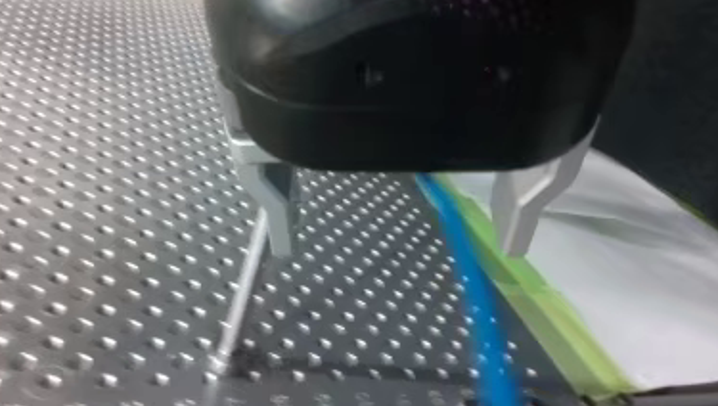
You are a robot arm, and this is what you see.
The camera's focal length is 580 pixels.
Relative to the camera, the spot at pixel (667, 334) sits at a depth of 17 inches.
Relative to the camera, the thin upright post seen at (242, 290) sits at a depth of 9 inches.
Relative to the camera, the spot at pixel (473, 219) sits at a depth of 19 inches.
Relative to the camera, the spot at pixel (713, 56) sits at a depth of 28 inches.
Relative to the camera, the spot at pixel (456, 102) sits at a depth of 3 inches.
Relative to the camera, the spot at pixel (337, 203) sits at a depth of 16 inches.
